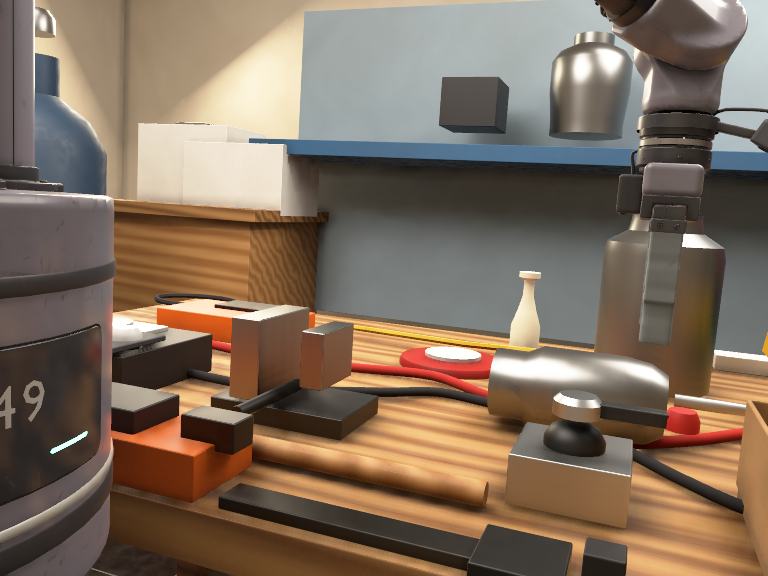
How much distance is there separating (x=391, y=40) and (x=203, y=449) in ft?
7.043

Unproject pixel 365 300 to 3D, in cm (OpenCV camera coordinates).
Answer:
(-7.2, 4.8, 260.4)

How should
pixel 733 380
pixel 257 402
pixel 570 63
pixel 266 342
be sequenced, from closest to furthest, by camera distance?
pixel 257 402 < pixel 266 342 < pixel 733 380 < pixel 570 63

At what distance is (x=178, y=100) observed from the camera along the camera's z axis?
346.3cm

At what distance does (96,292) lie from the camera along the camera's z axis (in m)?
0.448

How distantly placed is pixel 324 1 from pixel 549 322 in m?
1.853

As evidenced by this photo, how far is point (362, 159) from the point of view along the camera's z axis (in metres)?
2.301

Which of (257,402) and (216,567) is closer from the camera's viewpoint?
(216,567)

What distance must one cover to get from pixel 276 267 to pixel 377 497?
5.858ft

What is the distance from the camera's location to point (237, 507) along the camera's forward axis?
1.932 feet

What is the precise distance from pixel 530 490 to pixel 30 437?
43.0cm

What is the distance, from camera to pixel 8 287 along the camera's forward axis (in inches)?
14.49

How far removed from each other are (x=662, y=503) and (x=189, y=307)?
0.970 meters

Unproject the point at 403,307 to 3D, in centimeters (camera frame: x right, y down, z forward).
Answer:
(7.4, 7.4, 255.1)

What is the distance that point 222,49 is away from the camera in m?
3.344

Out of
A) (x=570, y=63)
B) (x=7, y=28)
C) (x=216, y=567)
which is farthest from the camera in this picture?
(x=570, y=63)

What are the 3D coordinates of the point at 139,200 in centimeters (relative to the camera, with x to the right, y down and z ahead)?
(-90.4, -32.3, 248.8)

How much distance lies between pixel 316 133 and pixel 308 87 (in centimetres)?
18.0

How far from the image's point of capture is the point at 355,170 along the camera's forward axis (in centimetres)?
257.0

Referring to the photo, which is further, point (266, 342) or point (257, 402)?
point (266, 342)

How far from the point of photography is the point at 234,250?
221.0cm

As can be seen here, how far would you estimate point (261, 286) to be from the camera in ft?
7.495

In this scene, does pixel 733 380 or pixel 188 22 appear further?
pixel 188 22
